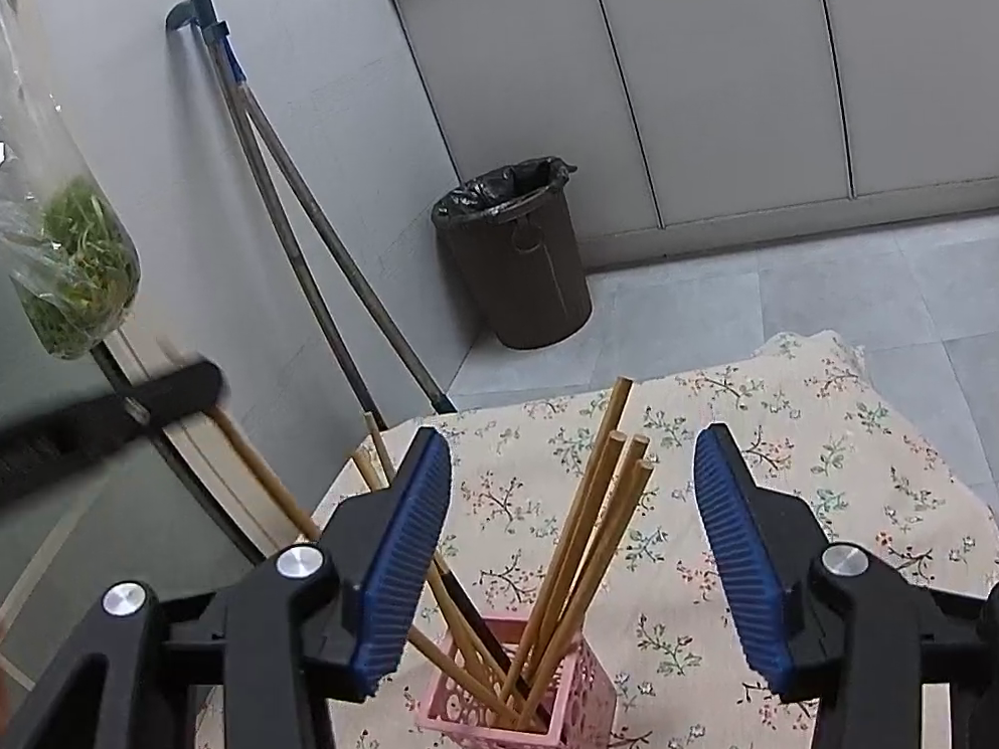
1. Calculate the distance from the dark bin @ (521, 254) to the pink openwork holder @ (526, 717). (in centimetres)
around 86.8 cm
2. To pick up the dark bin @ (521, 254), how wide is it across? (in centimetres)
around 24.3 cm
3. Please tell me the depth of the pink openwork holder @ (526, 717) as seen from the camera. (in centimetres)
around 28.4 cm
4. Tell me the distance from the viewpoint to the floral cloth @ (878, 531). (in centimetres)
around 36.2 cm
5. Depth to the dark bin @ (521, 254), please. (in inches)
around 43.2 in
